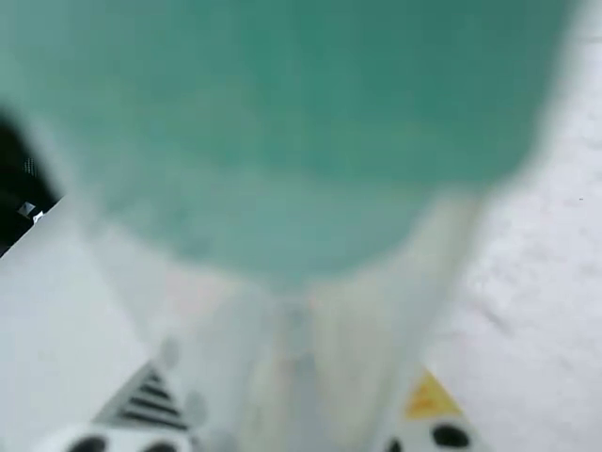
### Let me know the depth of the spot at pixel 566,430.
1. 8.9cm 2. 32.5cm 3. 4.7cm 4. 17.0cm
4

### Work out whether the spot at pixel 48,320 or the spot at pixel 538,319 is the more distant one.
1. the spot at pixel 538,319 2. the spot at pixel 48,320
2

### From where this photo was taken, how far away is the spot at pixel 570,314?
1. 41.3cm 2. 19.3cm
2

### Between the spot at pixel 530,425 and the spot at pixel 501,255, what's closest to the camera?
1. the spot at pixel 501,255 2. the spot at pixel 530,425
2

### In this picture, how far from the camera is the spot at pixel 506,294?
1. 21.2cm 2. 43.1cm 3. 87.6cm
1

